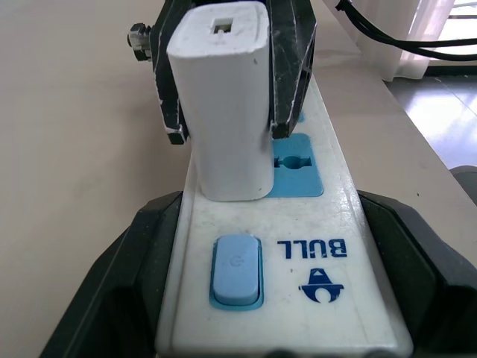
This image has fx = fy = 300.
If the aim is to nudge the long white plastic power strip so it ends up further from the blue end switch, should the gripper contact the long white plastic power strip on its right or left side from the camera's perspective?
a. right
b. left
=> b. left
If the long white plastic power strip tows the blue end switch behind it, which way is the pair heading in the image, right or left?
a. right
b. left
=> a. right
